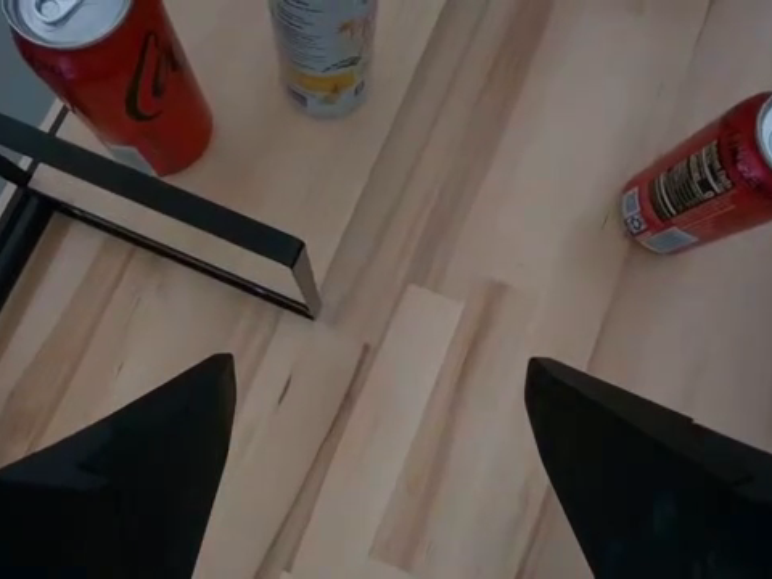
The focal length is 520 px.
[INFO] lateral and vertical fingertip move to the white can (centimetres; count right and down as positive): -2.4, -9.1
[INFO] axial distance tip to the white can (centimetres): 18.1
